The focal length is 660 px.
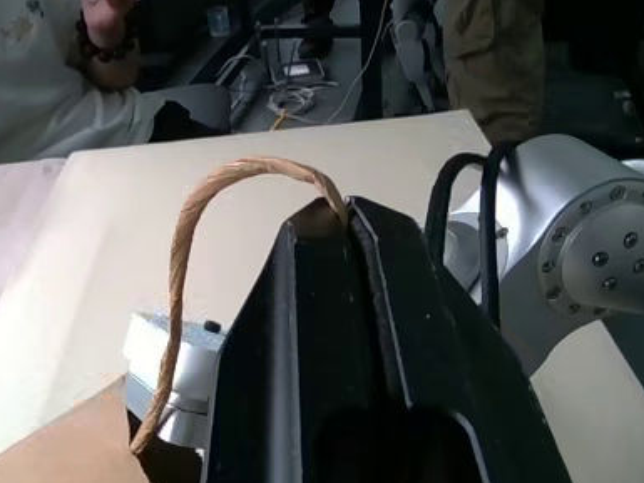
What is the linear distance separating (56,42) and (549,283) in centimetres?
83.1

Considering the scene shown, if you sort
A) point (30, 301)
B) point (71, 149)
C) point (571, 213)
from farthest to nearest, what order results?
point (71, 149) > point (30, 301) > point (571, 213)

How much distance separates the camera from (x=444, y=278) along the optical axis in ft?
0.26

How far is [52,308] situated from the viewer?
1.442ft

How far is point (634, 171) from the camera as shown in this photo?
24.3 centimetres

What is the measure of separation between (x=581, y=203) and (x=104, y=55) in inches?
31.39

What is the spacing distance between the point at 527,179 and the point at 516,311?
49 mm

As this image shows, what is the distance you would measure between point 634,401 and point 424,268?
0.31 metres

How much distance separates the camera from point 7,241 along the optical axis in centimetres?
50.8

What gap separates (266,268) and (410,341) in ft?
0.07

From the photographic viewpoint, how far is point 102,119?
911 mm

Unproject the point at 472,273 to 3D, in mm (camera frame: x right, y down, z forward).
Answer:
(56, 12, 255)

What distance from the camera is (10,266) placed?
48.1 cm

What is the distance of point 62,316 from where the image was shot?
1.419 feet

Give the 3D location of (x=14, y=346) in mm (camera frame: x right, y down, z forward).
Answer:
(-194, 67, 412)

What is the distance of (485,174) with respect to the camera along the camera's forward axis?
0.25 metres

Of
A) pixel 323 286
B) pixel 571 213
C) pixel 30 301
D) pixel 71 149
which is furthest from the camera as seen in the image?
pixel 71 149

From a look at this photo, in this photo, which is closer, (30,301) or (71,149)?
(30,301)

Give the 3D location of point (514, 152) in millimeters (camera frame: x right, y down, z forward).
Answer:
(75, -35, 260)

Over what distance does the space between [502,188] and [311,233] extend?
0.19 metres

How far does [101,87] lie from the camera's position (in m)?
0.95

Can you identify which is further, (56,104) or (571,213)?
(56,104)

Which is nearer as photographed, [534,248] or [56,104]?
[534,248]
